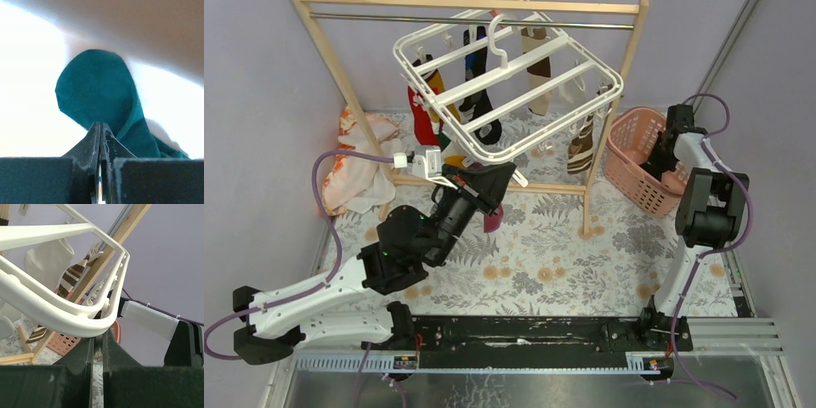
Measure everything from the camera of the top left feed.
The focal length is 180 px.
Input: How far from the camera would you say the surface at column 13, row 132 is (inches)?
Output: 8.4 in from the camera.
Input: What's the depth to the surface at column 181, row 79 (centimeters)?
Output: Roughly 17.1 cm from the viewpoint.
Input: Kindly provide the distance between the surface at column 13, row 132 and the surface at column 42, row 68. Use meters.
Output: They're about 0.088 m apart.
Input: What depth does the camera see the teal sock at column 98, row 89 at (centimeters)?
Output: Looks like 17.9 cm.
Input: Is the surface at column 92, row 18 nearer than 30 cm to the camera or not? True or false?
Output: True.
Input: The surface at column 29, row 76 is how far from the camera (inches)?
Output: Looks like 7.3 in.
